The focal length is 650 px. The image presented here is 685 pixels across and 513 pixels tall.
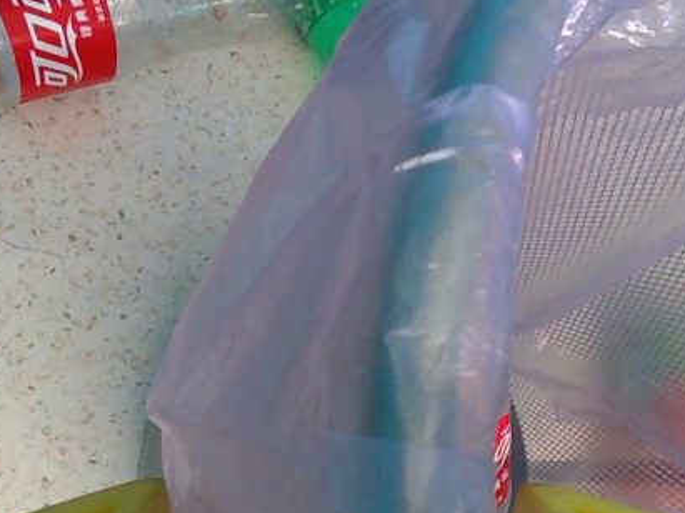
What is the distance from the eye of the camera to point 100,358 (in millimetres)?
303

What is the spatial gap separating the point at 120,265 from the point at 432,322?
0.929 ft

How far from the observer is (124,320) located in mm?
312

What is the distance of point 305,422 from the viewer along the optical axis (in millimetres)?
66

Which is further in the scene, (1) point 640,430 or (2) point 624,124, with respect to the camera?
(1) point 640,430

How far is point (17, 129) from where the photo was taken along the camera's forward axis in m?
0.31

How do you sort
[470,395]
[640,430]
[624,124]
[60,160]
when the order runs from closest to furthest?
[470,395], [624,124], [640,430], [60,160]

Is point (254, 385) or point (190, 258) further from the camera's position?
point (190, 258)

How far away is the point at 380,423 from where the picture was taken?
60mm

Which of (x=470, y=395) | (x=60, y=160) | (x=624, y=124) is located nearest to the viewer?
(x=470, y=395)

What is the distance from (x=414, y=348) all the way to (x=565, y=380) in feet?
0.95

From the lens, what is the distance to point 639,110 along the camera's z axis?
0.21 meters

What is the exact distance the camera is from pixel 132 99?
344 mm

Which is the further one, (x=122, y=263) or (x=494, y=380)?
(x=122, y=263)

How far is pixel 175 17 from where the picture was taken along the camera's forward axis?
33.0 centimetres

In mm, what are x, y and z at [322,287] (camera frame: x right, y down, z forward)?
(-2, 3, 68)

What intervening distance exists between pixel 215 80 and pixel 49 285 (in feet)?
0.48

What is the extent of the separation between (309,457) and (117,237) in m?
0.28

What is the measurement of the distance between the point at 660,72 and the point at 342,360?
0.17 m

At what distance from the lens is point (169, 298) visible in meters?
0.33

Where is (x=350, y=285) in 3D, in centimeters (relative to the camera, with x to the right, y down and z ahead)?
(0.1, 0.3, 6.5)

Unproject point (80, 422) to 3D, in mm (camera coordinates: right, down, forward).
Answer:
(-120, 76, 292)

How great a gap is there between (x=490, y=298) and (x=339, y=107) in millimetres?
29
